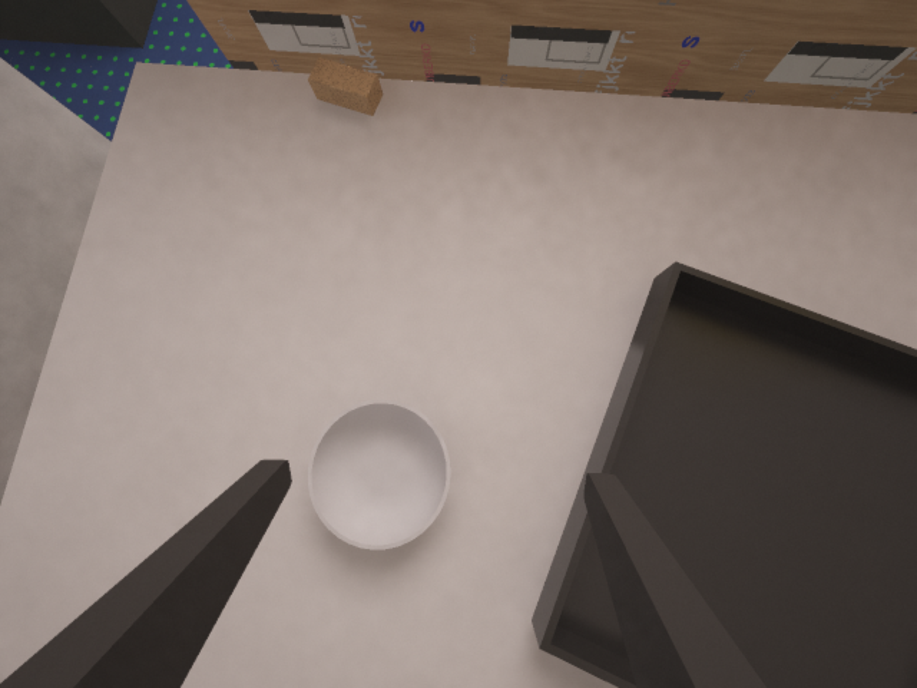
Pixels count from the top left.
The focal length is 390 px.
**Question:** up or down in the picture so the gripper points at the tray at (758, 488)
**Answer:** Down

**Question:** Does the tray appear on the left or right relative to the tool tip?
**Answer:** Right

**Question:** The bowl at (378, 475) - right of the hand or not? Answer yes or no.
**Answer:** No

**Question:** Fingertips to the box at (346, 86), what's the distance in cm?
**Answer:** Around 39.6 centimetres

